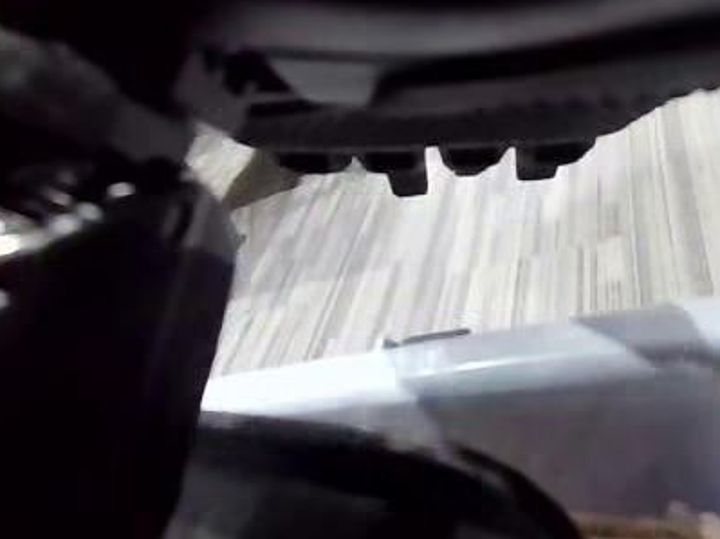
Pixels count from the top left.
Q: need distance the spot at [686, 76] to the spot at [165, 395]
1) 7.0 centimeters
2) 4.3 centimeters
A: 1
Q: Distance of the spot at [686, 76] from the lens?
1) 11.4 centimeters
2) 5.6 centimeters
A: 2
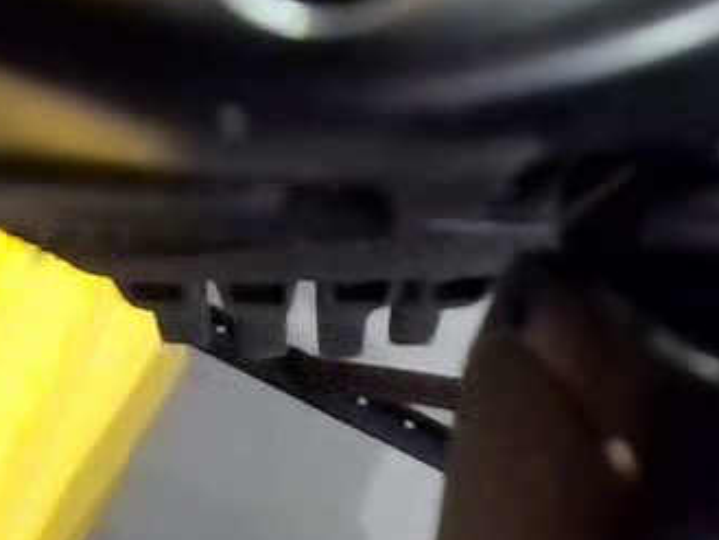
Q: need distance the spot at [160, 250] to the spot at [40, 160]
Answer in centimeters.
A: 1.6 centimeters
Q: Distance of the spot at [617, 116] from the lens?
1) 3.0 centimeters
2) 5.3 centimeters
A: 2
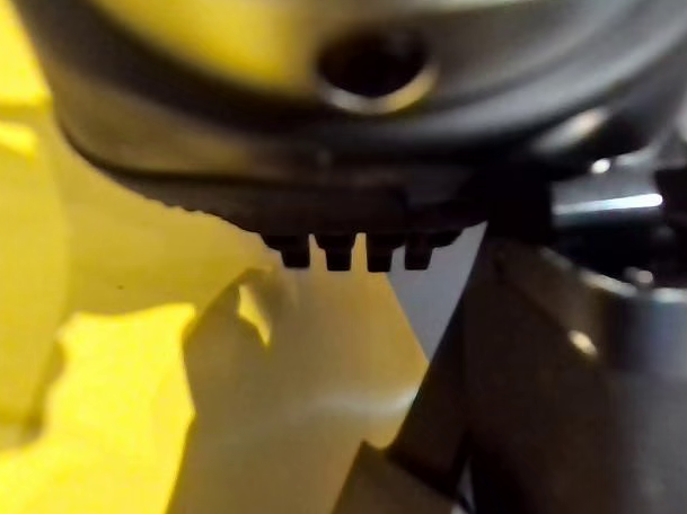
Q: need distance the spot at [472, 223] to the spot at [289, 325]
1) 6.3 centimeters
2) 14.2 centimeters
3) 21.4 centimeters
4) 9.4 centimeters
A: 2
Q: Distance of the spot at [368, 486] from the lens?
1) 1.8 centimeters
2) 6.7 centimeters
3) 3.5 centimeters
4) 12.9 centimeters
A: 2
